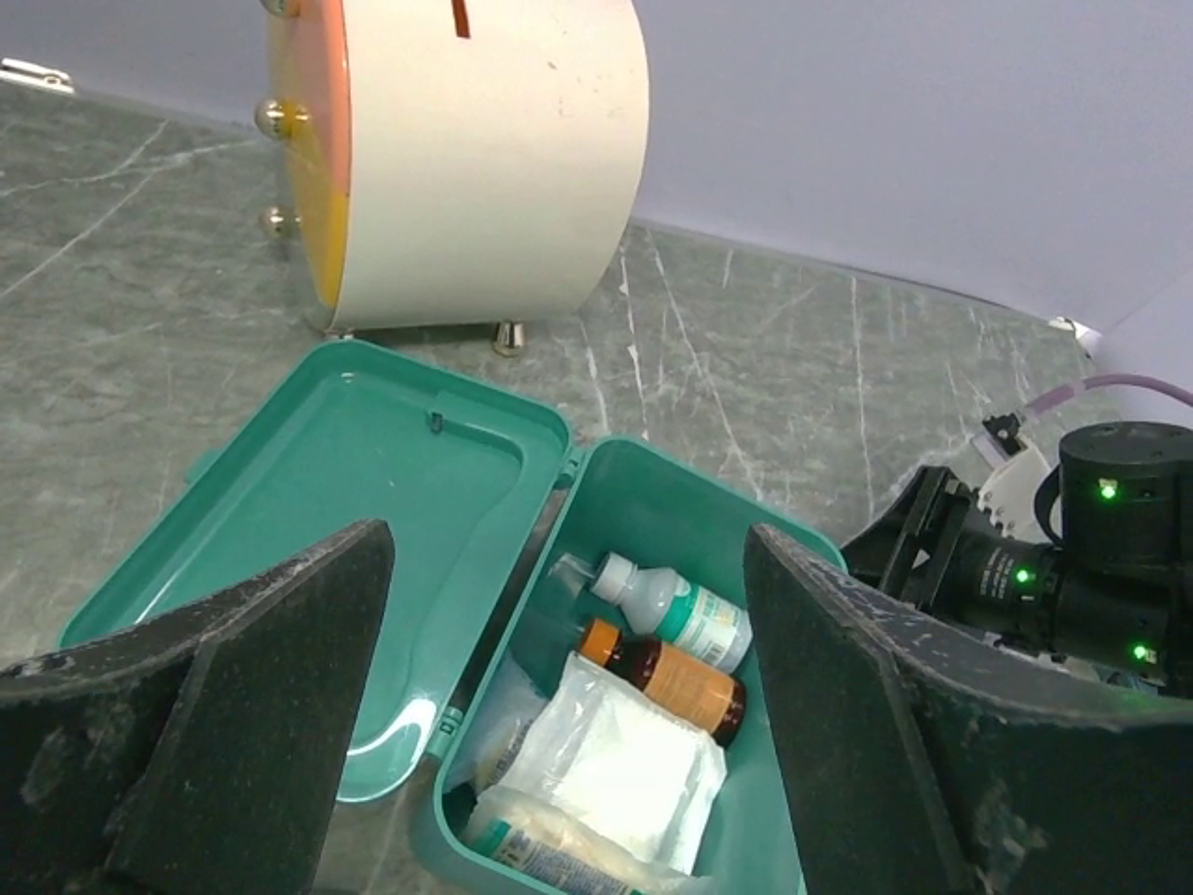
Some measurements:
Estimate the actual length of the amber bottle at <690, 688>.
Answer:
I'd put the amber bottle at <690, 688> at 10.2 centimeters.
Could a parallel gripper set to 2 centimeters close around the amber bottle at <690, 688>?
Answer:
No.
Which is farther away in this picture, the white bottle at <668, 606> or the white packet at <606, 756>?
Answer:
The white bottle is further away.
